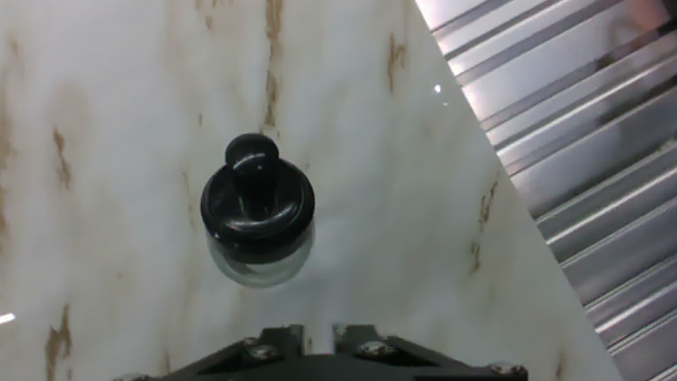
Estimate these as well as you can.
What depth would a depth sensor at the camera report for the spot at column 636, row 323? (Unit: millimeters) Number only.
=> 456
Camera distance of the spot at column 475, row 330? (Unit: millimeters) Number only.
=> 443
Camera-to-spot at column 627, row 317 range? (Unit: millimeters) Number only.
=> 456
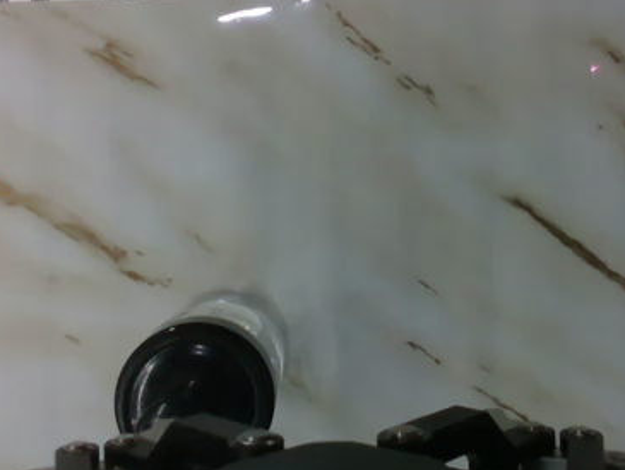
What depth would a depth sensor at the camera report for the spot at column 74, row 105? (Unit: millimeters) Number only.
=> 417
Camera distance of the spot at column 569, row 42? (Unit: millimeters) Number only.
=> 410
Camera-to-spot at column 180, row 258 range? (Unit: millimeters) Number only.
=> 419
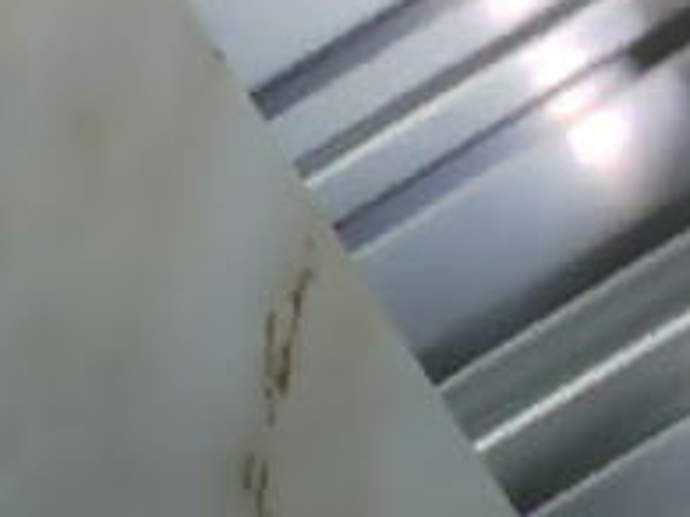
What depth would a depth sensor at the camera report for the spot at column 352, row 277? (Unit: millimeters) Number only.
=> 394
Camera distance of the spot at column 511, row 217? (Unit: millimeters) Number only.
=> 402
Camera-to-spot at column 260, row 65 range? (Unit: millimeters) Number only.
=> 398
